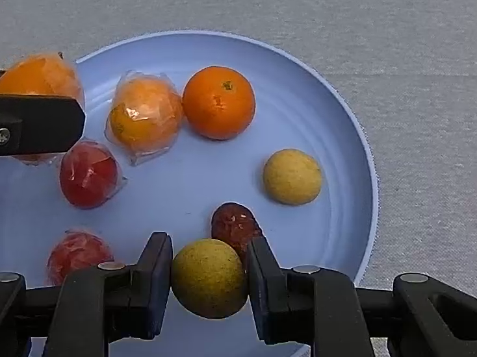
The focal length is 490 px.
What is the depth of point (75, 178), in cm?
23.7
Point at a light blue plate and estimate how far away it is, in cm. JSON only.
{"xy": [21, 212], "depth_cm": 24.9}
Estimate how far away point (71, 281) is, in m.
0.091
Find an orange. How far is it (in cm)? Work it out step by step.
Location: (219, 95)
Endpoints: (182, 103), (255, 103)
Size in pixels = 255 − 182 = 73 px
True size ≈ 3.7 cm
Depth = focal length × true size / size in pixels = 490 × 3.7 / 73 = 24.8 cm
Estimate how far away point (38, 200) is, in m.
0.254
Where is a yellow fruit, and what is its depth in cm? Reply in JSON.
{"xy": [208, 282], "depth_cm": 12.3}
